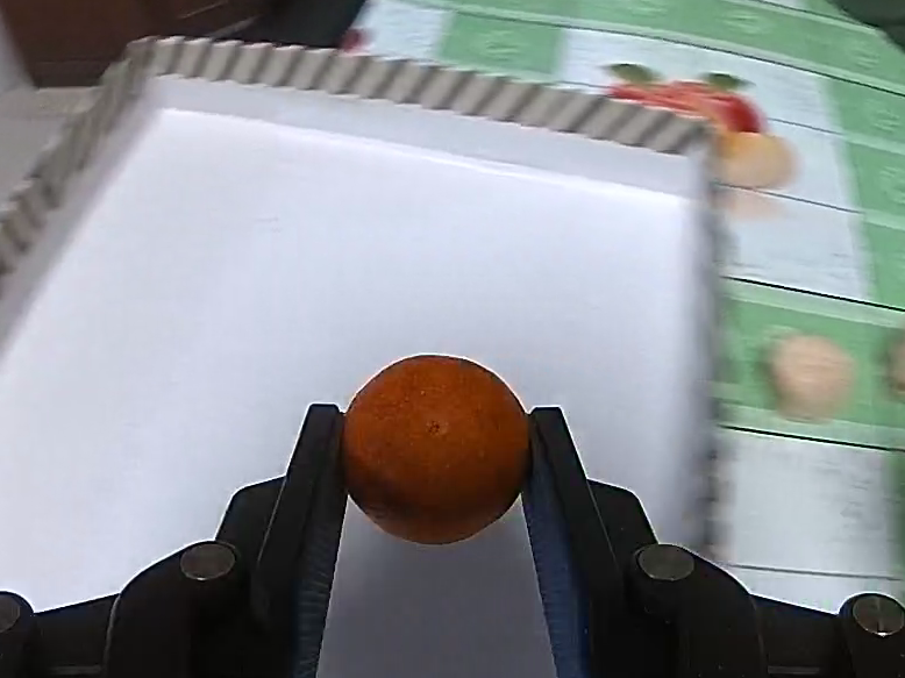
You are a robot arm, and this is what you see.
To grasp the brown round fruit at column 436, row 436, the gripper must open about 29mm.
The range from the camera to the brown round fruit at column 436, row 436 is 105mm.
